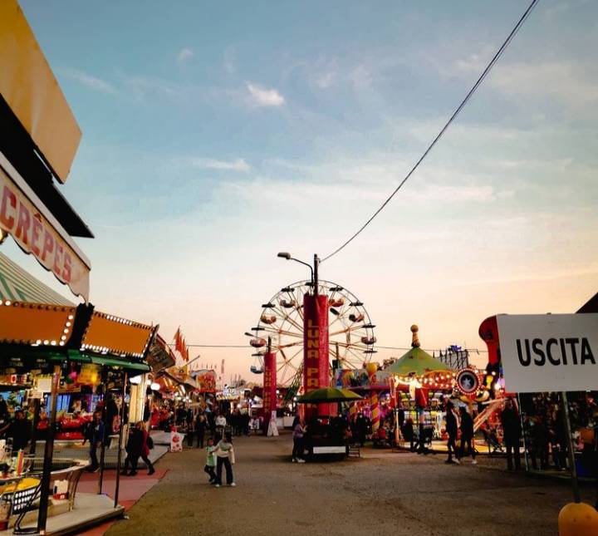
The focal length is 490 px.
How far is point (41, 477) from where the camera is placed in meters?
7.57

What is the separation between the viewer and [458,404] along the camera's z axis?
24656mm

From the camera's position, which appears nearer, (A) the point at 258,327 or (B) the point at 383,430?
(B) the point at 383,430

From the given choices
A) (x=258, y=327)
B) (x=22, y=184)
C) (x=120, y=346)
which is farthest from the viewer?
(x=258, y=327)

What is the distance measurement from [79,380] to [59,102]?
9450 mm

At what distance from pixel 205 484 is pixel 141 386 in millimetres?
16455

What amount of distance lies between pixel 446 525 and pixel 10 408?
19.9m

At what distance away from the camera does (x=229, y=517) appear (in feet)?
28.0

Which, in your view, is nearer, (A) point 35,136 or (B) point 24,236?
(B) point 24,236

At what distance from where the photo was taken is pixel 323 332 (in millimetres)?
26203

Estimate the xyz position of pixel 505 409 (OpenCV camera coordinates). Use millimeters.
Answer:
(6192, 4236, 14758)

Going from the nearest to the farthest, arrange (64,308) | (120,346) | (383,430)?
(64,308)
(120,346)
(383,430)

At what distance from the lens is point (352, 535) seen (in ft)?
24.0

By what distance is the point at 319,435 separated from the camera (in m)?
19.0

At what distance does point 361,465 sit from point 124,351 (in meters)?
10.7

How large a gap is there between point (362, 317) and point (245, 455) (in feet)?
69.0

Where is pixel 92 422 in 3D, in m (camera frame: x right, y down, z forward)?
(-6.20, 4.64, 14.78)

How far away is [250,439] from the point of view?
3136 centimetres

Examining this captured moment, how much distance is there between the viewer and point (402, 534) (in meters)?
7.31

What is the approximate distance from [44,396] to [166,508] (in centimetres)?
1327

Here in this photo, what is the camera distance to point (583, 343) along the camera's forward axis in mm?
5102

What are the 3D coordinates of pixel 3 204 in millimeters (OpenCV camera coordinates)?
(-2104, -450, 3506)

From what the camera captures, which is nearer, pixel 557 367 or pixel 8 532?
pixel 557 367
